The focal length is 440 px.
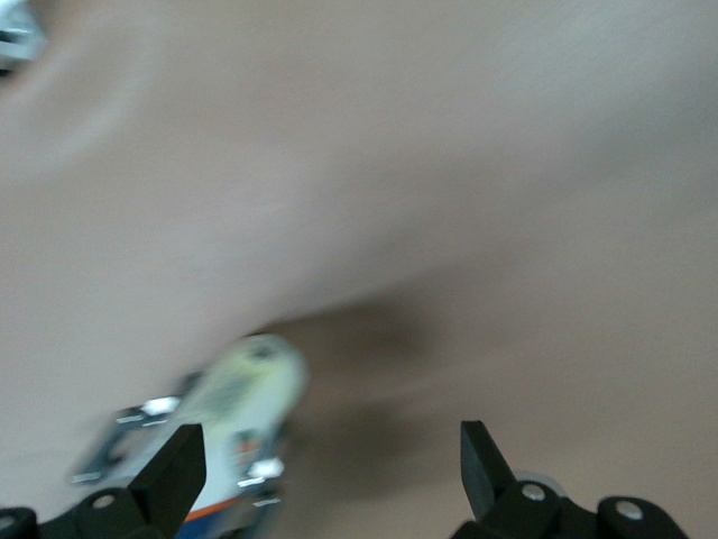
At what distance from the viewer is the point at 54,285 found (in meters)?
0.430

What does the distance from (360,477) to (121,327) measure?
274mm

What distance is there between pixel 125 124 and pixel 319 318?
0.228 metres

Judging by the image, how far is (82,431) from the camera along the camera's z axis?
49.1cm

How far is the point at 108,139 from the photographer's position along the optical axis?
365mm

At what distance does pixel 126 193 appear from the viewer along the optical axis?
1.233 ft

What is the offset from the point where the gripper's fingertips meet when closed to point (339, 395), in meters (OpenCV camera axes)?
(-0.009, 0.051, 0.224)

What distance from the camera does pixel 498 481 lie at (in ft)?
0.372

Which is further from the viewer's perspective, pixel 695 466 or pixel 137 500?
pixel 695 466

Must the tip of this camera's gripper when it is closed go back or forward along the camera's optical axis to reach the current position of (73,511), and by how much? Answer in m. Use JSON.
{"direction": "back", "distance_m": 0.064}

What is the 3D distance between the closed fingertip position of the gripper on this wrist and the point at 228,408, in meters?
0.161

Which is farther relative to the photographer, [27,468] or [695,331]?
[27,468]

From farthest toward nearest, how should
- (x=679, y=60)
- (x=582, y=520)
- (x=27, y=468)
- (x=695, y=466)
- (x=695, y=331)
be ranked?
1. (x=27, y=468)
2. (x=695, y=466)
3. (x=695, y=331)
4. (x=679, y=60)
5. (x=582, y=520)

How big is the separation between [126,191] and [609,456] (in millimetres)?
459

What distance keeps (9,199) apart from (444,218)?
408mm

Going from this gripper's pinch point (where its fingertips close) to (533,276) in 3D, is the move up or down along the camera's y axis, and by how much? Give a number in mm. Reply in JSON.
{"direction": "up", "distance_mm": 56}

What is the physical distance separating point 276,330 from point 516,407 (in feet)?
0.692

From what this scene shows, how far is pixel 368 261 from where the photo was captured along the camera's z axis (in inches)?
13.51

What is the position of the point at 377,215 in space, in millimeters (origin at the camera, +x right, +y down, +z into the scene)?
(12, -43, 330)

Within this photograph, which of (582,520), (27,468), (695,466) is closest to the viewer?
(582,520)

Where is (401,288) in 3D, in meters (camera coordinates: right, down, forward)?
(0.031, 0.013, 0.343)

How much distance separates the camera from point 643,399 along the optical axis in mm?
323

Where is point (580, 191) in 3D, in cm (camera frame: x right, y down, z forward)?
(14.6, -5.3, 28.9)

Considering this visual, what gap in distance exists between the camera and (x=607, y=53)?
0.856 ft

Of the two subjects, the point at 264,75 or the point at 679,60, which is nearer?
the point at 679,60

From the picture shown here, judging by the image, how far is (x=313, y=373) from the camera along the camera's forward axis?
0.387 meters

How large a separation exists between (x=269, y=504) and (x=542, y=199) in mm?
305
